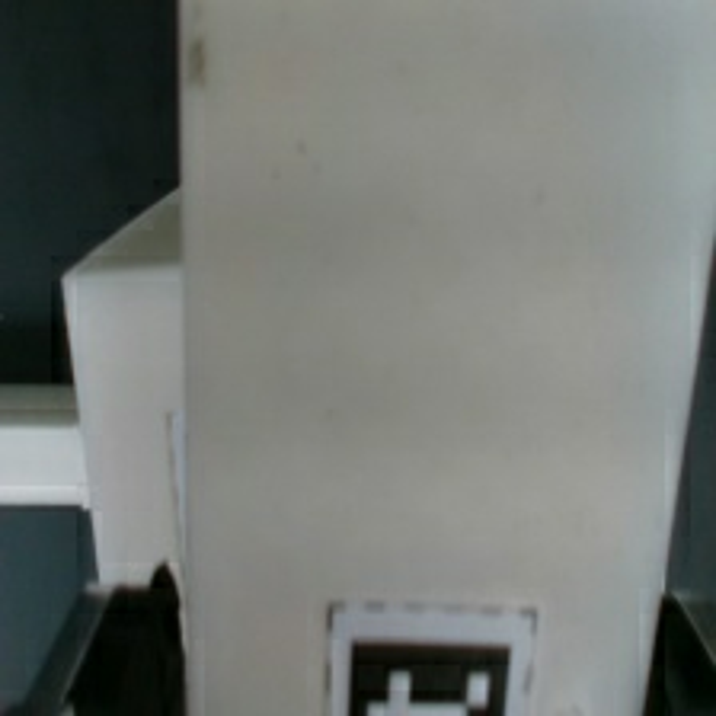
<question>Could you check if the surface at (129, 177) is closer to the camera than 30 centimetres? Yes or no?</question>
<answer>Yes.</answer>
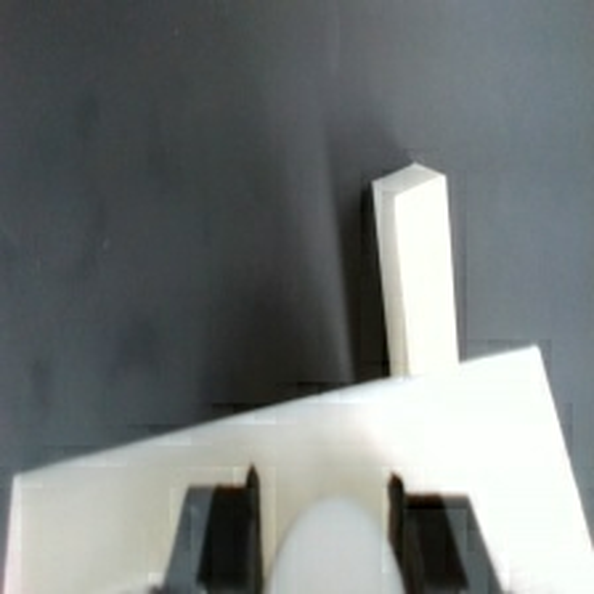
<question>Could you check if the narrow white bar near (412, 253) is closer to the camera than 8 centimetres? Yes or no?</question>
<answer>No.</answer>
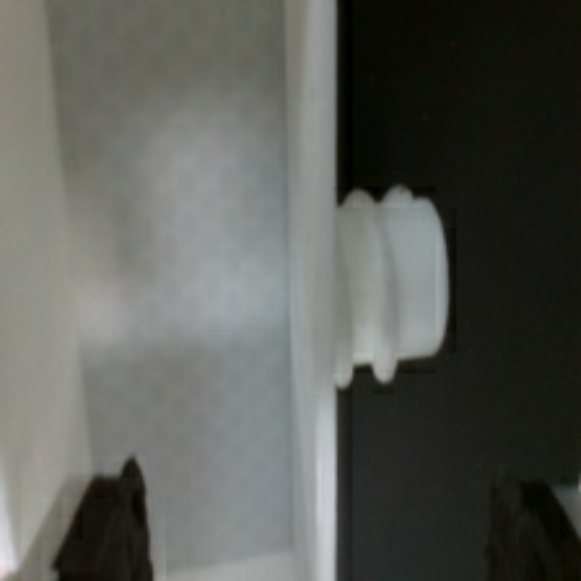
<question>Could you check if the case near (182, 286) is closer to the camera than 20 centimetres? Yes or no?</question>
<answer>Yes.</answer>
